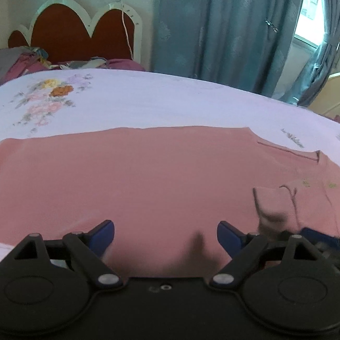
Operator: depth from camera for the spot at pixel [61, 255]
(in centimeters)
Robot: 8.4 cm.
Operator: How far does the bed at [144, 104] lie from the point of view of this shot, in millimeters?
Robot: 349 mm.
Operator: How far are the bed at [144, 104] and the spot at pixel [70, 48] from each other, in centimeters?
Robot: 131.1 cm.
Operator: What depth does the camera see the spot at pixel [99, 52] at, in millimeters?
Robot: 1142 mm.
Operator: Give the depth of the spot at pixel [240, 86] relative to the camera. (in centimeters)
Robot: 115.2 cm.
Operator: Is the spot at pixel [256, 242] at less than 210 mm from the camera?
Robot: Yes.
